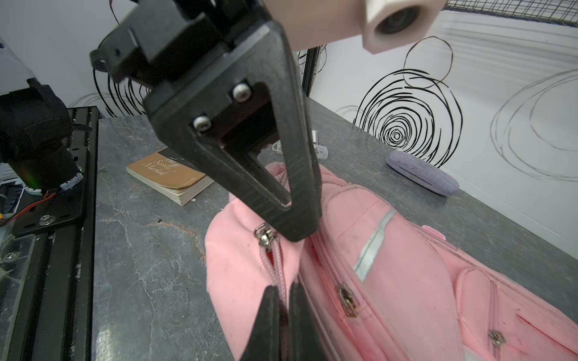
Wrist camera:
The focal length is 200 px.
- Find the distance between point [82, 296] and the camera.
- 231 mm
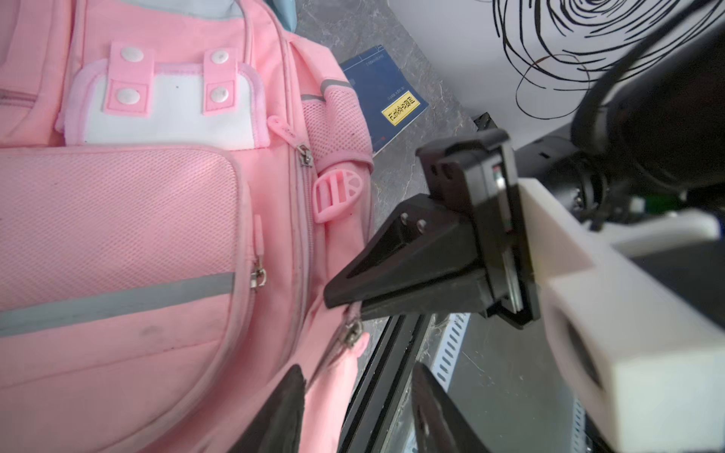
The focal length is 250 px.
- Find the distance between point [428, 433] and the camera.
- 76 mm
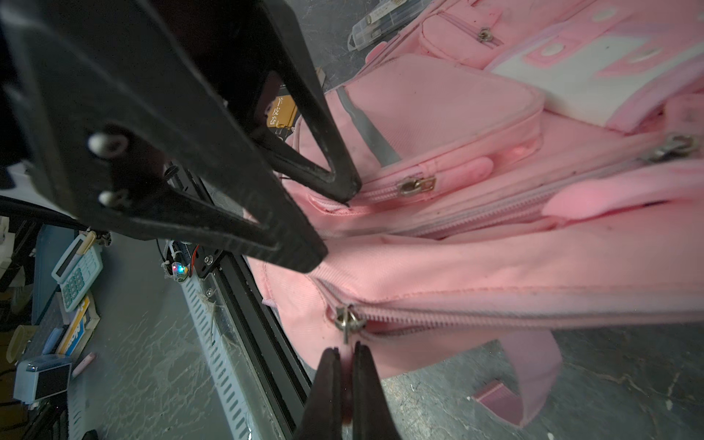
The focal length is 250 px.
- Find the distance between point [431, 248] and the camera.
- 88 mm
